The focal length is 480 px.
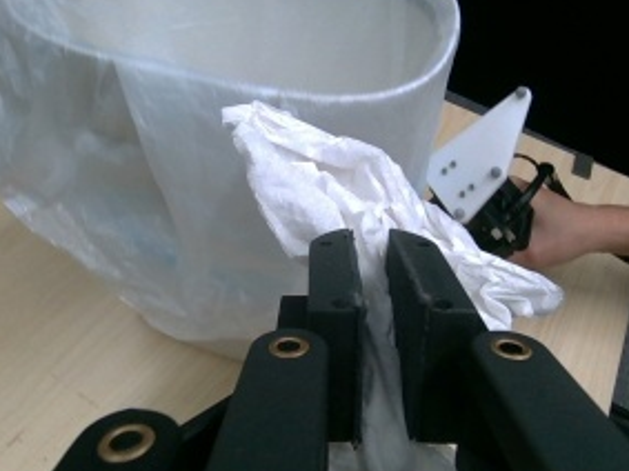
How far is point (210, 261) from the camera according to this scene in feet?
0.723

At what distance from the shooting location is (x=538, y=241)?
0.371 meters

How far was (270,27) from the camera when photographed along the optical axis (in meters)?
0.333

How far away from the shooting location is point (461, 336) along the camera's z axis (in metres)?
0.076

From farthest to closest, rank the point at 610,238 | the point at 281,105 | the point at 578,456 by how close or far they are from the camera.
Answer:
the point at 610,238 > the point at 281,105 > the point at 578,456

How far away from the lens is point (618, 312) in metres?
0.429

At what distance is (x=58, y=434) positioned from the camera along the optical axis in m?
0.323

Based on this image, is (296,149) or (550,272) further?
(550,272)

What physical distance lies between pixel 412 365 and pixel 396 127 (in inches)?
5.34

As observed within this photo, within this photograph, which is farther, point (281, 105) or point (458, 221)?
point (458, 221)

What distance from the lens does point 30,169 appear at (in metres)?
0.231

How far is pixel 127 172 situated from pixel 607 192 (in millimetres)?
525

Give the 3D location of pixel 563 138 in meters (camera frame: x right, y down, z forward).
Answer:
(0.760, -0.295, 1.448)

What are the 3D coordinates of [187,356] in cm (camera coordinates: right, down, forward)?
(-9.6, 9.2, 36.8)

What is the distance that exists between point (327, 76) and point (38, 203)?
0.201 metres

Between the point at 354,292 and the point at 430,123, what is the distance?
16.6 centimetres

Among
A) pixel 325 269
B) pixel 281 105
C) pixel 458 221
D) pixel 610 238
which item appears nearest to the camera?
pixel 325 269

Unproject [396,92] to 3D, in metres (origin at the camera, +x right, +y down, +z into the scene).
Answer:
(0.032, -0.056, 0.188)

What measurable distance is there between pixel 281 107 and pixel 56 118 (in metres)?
0.105

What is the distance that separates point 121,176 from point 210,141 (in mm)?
66

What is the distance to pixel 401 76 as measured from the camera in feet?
1.013

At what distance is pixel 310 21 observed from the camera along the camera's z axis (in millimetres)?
325
